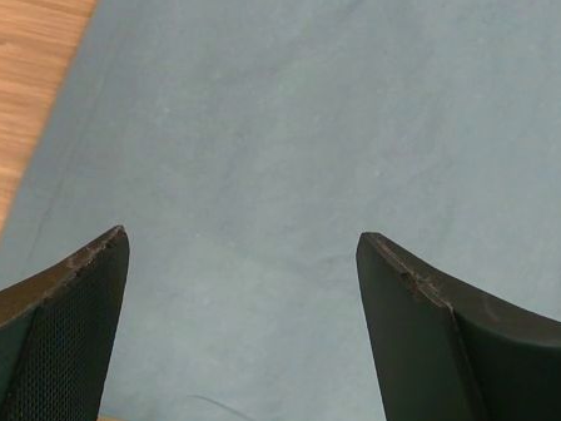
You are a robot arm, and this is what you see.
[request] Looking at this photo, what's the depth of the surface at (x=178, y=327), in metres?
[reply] Around 0.334 metres.
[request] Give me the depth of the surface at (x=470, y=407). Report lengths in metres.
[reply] 0.079 metres from the camera.
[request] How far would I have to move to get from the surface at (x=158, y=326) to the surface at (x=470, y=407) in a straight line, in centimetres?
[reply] That's roughly 27.9 centimetres.
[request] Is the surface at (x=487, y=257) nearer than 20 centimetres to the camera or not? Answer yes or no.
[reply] no
